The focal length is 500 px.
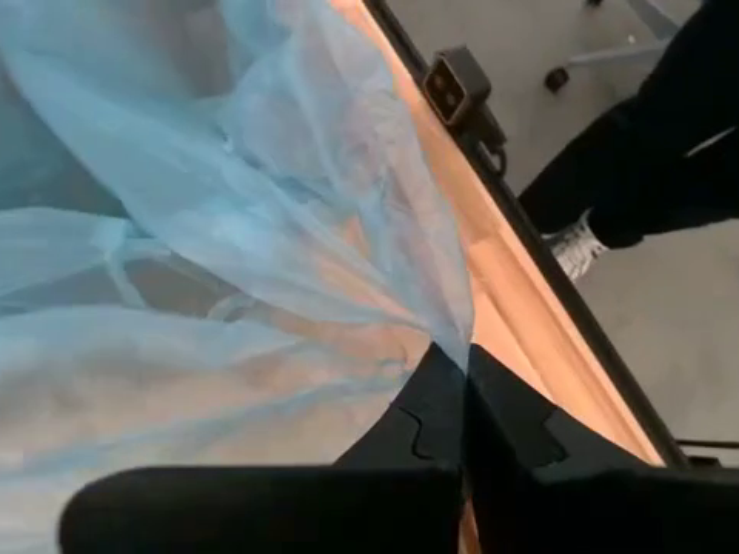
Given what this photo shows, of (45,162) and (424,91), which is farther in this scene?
(424,91)

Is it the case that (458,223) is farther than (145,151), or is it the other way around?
(458,223)

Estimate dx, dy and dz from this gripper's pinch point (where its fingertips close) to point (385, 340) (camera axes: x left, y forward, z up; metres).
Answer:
(0.012, 0.181, -0.017)

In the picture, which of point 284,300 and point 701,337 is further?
point 701,337

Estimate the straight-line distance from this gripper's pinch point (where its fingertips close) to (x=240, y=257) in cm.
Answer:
19.7

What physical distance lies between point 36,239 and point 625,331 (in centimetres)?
125.1

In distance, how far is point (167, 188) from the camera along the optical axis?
28.5 cm

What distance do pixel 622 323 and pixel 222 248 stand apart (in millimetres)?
1183

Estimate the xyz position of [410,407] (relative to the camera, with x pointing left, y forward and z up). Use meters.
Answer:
(-0.006, 0.073, -0.019)

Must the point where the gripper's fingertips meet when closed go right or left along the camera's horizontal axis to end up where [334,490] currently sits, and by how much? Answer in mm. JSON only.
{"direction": "left", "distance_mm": 24}

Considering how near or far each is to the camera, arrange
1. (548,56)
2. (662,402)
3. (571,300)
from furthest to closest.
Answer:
(548,56), (662,402), (571,300)

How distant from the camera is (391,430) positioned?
67 millimetres

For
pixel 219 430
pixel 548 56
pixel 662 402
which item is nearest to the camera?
pixel 219 430

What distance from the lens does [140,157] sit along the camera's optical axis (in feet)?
0.934

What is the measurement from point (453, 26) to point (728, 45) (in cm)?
82.2

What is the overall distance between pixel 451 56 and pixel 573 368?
10.53 inches

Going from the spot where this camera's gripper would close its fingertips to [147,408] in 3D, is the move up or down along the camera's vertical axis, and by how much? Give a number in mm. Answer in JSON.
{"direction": "down", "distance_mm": 47}

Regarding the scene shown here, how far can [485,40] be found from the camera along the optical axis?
4.414ft

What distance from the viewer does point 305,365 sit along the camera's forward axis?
28.4cm

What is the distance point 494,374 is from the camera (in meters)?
0.085

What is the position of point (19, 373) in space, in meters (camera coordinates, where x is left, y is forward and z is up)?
(0.167, 0.256, -0.046)

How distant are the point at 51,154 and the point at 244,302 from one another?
128 millimetres

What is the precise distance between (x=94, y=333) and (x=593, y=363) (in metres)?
0.347

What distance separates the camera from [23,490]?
0.247m

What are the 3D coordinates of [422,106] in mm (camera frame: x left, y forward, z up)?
(-47, 435, 149)

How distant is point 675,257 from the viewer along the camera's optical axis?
1.292 m

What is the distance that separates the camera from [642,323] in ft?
3.994
